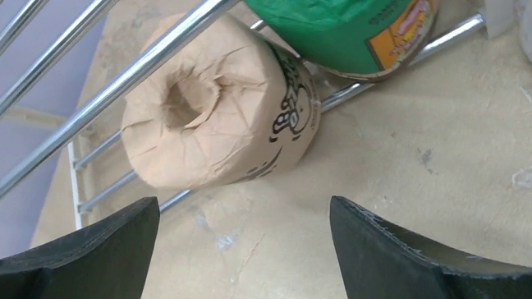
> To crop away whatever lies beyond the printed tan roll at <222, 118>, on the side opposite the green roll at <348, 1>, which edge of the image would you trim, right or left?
left
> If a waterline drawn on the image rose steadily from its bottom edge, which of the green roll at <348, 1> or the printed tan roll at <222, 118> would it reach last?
the green roll
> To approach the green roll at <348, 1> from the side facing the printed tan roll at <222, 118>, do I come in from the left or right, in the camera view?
left
